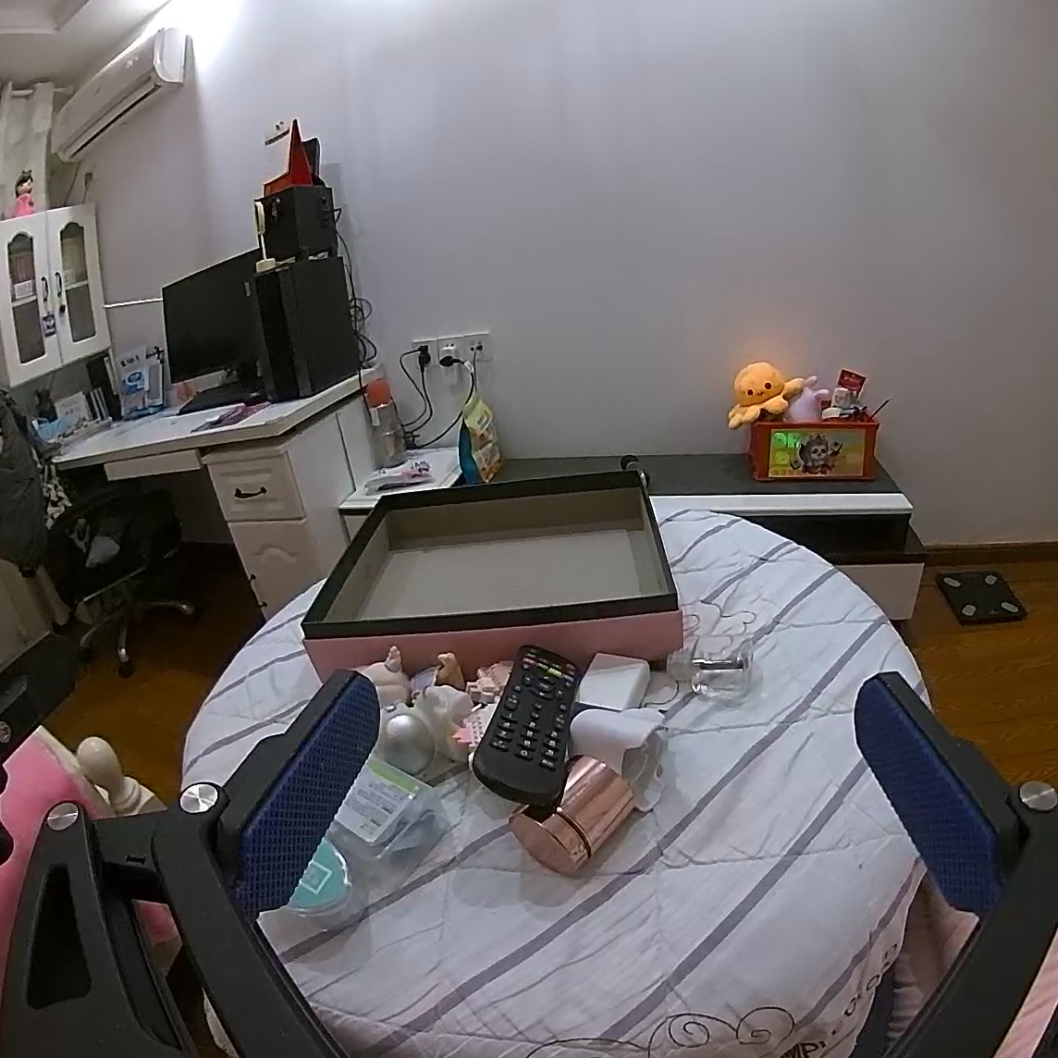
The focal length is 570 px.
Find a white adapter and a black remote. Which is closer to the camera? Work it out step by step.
White adapter: pixel (616, 680), depth ≈ 36.5 cm
Black remote: pixel (528, 719), depth ≈ 29.8 cm
Depths: 29.8 < 36.5
Answer: black remote
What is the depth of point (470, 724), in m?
0.32
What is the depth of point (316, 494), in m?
1.32
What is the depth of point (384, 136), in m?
1.32
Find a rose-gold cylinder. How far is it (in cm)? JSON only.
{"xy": [574, 817], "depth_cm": 25.2}
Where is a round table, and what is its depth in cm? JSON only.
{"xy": [718, 881], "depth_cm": 24.1}
